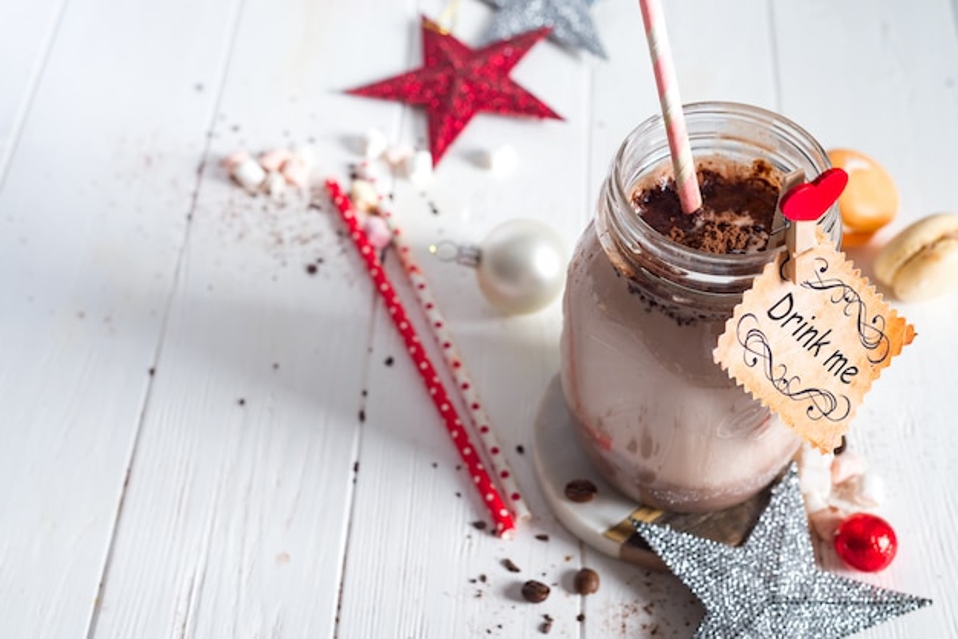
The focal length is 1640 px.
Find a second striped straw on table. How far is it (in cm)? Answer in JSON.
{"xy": [456, 369], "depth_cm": 63.7}
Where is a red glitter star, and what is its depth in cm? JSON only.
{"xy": [461, 83], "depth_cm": 70.5}
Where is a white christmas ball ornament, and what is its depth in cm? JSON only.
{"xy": [521, 266], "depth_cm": 62.5}
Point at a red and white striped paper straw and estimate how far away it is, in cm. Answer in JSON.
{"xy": [421, 363], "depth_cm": 63.7}
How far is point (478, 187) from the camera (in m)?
0.690
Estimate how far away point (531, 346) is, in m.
0.646
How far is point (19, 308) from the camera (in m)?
0.648
